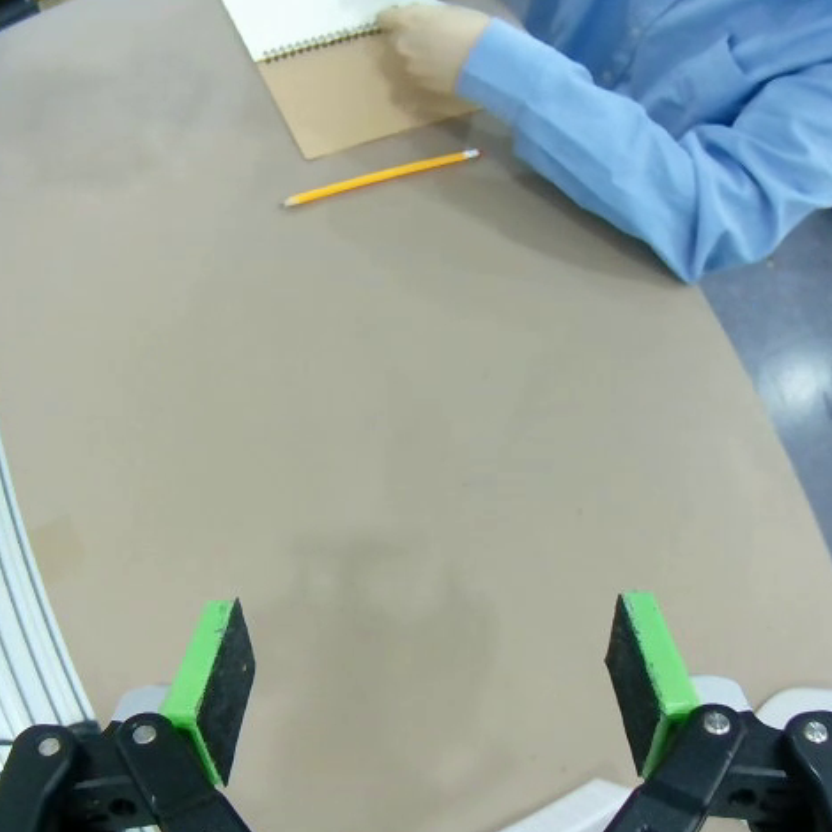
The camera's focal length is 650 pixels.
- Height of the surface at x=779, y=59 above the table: 15.7 cm
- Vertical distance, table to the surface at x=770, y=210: 9.7 cm
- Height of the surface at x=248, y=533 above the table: 0.0 cm
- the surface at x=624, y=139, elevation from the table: 9.1 cm
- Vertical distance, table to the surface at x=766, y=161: 12.2 cm
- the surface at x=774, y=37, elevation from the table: 16.7 cm
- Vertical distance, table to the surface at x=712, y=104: 8.3 cm
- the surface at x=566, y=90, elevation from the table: 10.5 cm
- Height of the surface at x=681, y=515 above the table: 0.0 cm
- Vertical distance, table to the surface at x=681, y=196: 8.0 cm
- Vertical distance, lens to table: 45.3 cm
